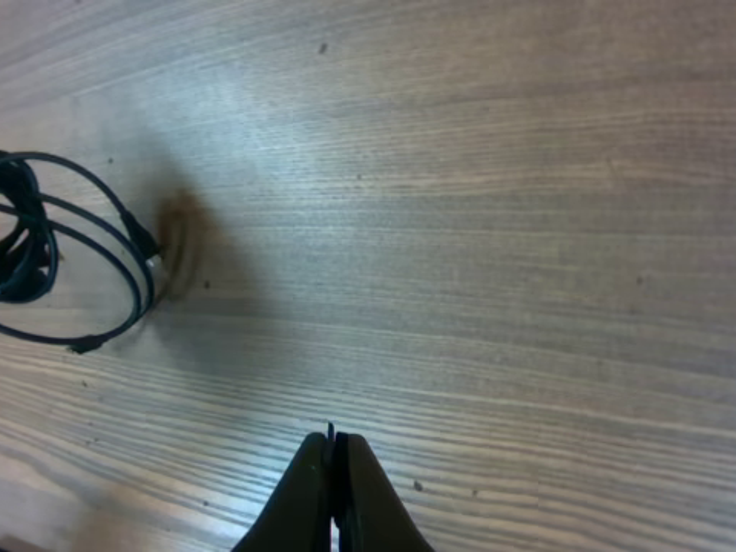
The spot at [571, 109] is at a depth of 26 centimetres.
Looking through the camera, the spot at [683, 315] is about 25 centimetres away.
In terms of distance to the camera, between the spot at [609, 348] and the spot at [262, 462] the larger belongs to the spot at [262, 462].
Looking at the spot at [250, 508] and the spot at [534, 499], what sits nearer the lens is the spot at [534, 499].
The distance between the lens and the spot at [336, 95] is 31 centimetres.
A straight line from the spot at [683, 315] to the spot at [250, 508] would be 31 centimetres long.
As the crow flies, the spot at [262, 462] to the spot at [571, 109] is 30 centimetres.
